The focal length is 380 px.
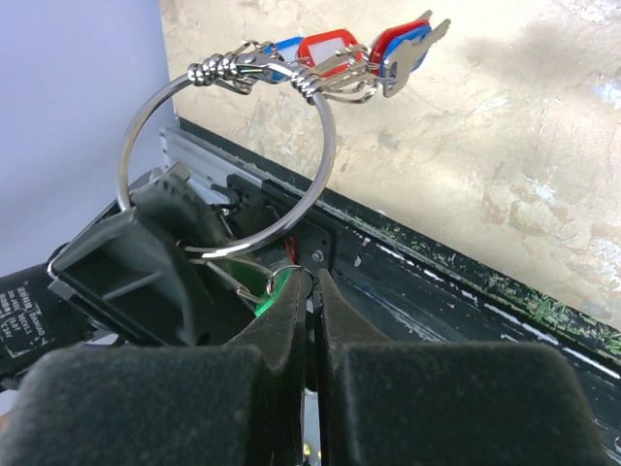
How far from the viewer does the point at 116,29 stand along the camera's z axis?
514 mm

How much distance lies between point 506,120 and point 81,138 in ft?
1.831

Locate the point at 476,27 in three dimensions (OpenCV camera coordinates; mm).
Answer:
(105, -138, 247)

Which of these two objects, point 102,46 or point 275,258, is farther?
point 102,46

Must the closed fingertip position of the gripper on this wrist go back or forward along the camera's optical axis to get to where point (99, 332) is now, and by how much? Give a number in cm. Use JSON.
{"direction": "forward", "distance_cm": 8.4}

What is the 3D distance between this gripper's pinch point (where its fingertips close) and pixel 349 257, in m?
0.264

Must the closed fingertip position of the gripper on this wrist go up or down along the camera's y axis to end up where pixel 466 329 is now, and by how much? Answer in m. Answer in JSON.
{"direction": "down", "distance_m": 0.065}

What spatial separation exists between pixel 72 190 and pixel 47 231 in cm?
7.4

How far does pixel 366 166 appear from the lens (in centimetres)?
35.6

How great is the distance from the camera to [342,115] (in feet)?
1.164

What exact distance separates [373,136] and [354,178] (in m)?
0.049

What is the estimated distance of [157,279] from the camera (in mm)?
139

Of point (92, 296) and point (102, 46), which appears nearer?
point (92, 296)

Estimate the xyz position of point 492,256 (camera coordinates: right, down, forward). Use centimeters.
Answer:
(13.7, 1.5, 29.6)

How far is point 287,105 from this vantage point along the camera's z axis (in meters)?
0.403

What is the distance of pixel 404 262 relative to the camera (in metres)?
0.362

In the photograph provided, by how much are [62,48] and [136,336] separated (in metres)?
0.489

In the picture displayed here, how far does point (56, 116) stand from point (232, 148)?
0.246m

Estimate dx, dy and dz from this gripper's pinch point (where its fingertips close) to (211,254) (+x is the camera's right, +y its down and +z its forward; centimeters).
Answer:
(-3.3, -1.0, -2.5)

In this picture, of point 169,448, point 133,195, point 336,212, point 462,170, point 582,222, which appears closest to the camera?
point 169,448

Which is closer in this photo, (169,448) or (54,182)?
(169,448)

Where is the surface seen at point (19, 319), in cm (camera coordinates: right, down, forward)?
(-16.6, 4.6, 21.0)

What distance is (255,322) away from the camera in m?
0.093

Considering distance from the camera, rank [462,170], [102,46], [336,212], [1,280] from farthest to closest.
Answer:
[102,46] > [336,212] > [462,170] > [1,280]

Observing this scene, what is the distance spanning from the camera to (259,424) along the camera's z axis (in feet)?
0.132

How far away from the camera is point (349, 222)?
400 millimetres

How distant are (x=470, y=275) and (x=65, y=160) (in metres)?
0.563
